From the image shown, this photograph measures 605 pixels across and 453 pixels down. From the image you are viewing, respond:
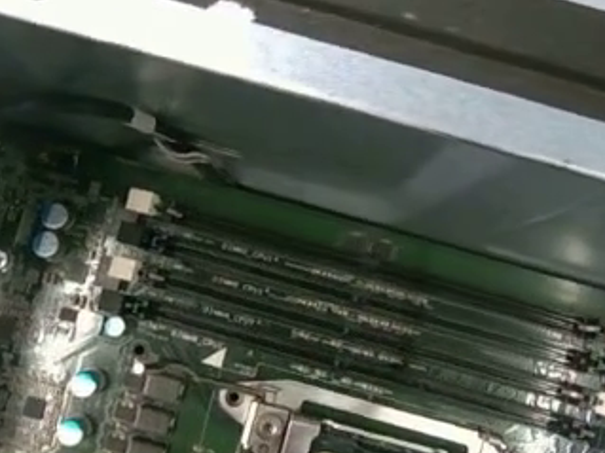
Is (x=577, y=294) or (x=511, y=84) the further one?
(x=577, y=294)

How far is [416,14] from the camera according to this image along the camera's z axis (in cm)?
8.7

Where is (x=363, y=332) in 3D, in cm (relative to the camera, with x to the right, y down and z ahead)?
(1.9, 3.3, 23.1)

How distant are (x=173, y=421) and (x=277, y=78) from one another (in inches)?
6.39

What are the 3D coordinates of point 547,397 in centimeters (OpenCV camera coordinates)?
(7.5, 5.2, 23.1)

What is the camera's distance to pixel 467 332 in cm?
23.3

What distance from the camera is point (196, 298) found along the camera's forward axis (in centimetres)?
23.0

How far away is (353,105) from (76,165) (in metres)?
0.166

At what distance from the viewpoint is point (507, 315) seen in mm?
233

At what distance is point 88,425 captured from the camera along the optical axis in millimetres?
224

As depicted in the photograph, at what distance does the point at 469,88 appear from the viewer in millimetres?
88

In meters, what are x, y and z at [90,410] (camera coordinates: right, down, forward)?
(-0.066, 0.057, 0.226)

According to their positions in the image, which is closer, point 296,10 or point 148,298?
point 296,10

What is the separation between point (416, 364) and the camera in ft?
0.758

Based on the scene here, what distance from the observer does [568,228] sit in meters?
0.175

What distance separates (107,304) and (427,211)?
0.093 metres

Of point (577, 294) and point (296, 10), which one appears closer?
point (296, 10)

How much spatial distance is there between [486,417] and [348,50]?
0.561 ft

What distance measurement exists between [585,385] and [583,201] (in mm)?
100

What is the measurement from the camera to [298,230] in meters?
0.234

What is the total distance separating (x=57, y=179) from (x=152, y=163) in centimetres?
3.0
